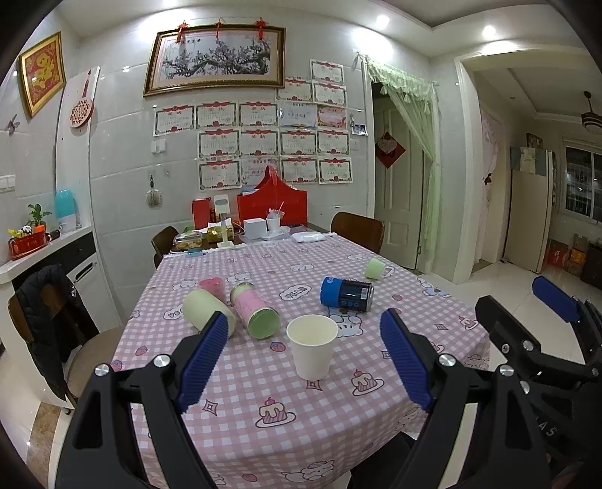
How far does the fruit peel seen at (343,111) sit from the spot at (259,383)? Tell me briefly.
No fruit peel in view, so I can't say.
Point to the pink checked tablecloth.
(263,433)
